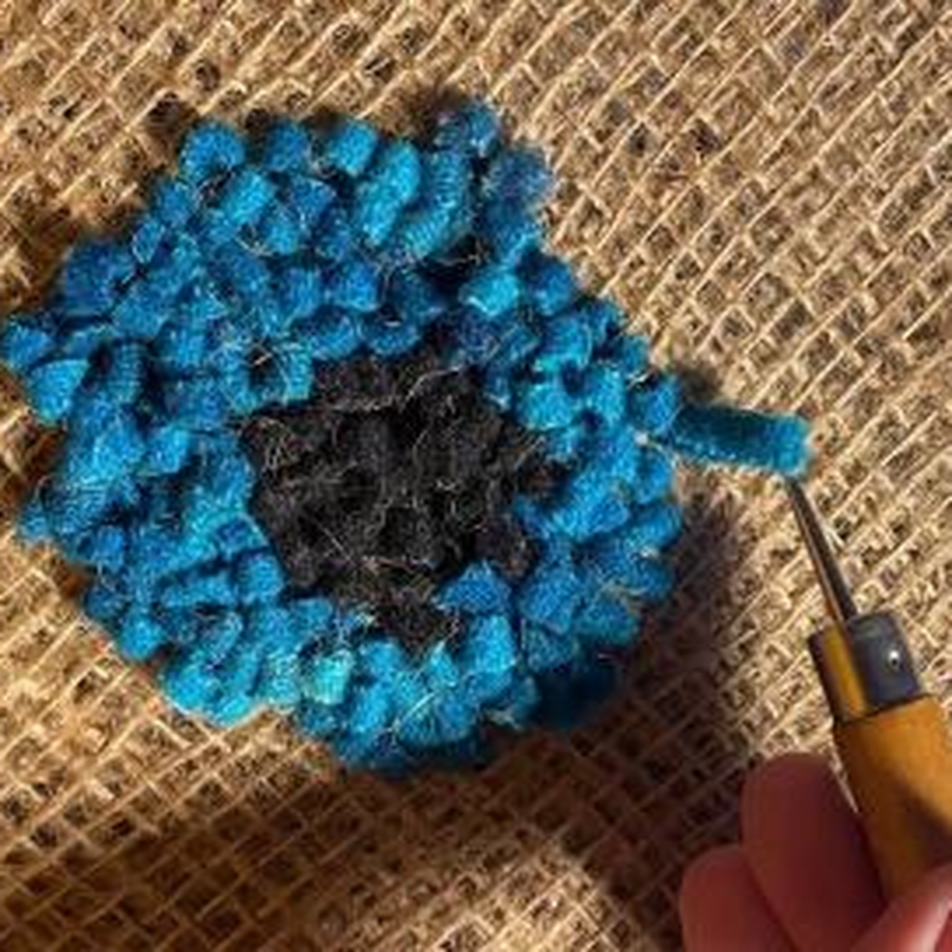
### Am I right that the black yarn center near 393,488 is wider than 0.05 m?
No.

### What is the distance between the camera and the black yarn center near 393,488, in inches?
9.8 in.

